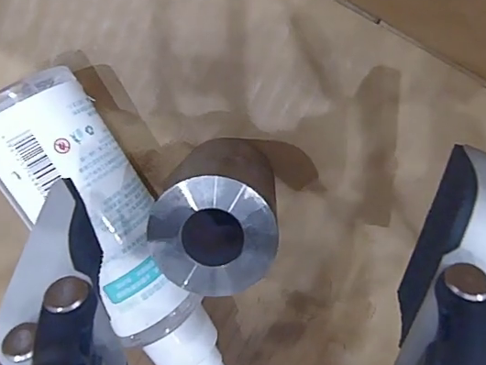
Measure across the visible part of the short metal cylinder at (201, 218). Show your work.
True size ≈ 3.7 cm
Edge pixels: (148, 223), (276, 212)
Size in the image = sqrt((276 - 148)^2 + (223 - 212)^2) = 128 px
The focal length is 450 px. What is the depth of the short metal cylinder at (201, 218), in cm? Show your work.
Distance from the camera = focal length * true size / size in the image = 450 * 3.7 / 128 = 13.0 cm
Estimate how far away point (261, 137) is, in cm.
17.2
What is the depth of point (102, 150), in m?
0.14
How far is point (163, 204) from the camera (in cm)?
12.8
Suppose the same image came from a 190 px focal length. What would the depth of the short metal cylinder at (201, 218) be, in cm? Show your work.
Distance from the camera = focal length * true size / size in the image = 190 * 3.7 / 128 = 5.5 cm
